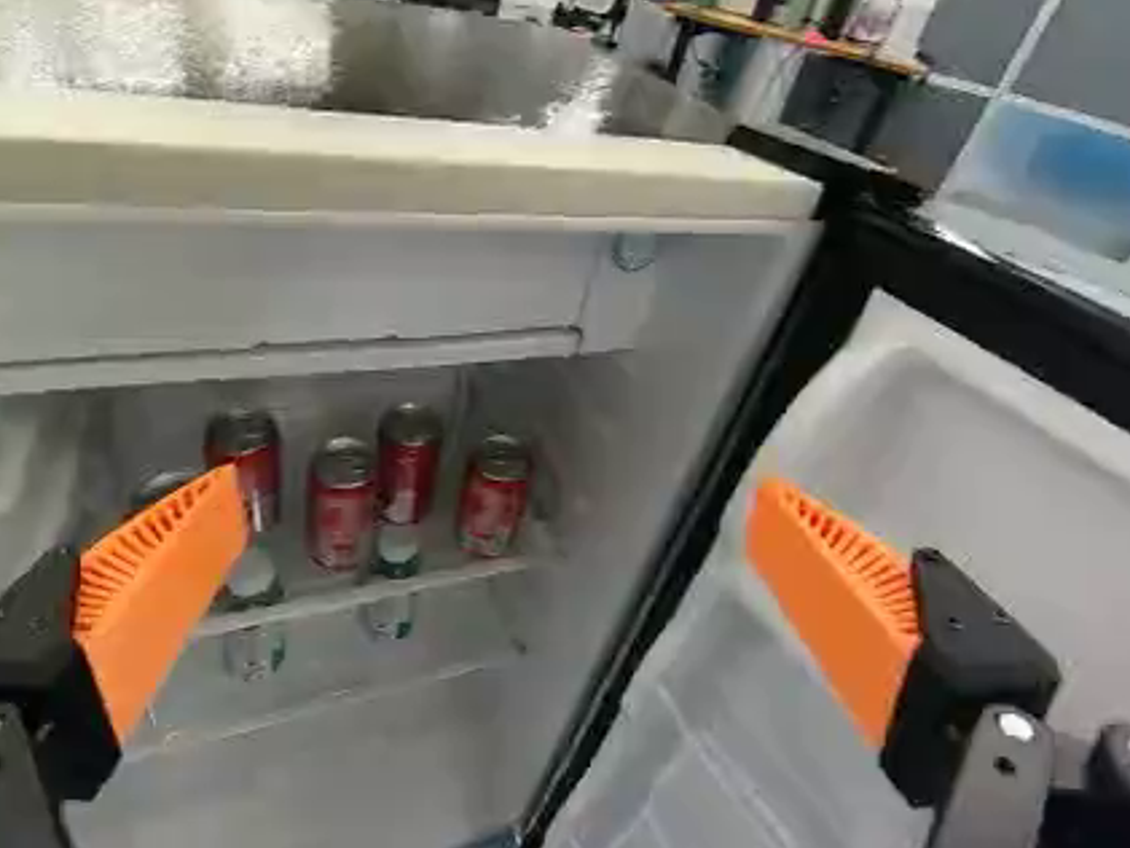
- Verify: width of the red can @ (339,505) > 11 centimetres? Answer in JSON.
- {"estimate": false}
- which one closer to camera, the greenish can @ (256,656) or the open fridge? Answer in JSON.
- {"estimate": "open fridge"}
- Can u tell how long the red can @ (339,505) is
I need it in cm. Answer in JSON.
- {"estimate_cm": 11}
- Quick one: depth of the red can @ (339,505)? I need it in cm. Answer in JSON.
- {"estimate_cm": 49}
